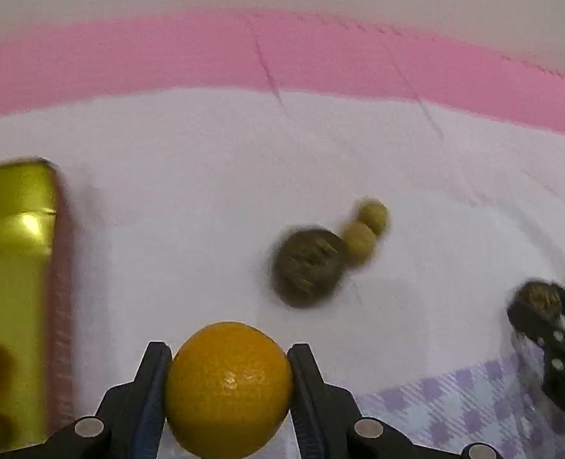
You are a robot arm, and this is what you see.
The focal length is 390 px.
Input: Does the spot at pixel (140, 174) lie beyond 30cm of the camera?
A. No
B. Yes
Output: A
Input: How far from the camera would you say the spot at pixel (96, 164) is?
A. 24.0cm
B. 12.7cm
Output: A
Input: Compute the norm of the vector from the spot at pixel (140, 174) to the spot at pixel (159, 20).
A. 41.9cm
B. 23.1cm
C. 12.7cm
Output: B
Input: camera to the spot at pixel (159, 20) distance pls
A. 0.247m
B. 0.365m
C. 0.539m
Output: B
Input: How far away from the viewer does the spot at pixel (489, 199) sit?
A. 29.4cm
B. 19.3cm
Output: A
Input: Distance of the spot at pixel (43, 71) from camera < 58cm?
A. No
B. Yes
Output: B
